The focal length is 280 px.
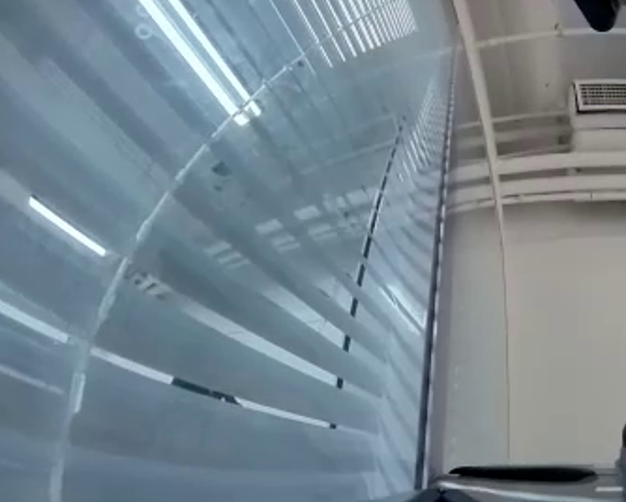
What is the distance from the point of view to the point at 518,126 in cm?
162.9

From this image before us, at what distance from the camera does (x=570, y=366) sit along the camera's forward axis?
0.91m

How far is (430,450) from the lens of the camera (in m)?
0.12

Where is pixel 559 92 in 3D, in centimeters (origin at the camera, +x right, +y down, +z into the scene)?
(144.2, -120.9, 140.7)

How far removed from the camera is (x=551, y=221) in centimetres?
152.9

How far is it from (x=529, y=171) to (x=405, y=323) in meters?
1.69

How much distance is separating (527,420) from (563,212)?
4.984 feet

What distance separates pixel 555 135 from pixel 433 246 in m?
2.07

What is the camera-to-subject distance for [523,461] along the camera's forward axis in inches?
30.38

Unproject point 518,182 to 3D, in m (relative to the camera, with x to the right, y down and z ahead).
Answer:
(1.135, -0.486, 1.416)

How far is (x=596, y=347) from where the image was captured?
34.44 inches

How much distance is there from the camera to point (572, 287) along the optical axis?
45.64 inches

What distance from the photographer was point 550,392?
0.89m

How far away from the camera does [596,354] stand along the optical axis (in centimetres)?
85.2

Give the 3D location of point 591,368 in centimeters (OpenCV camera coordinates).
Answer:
(131.4, 49.8, 83.3)
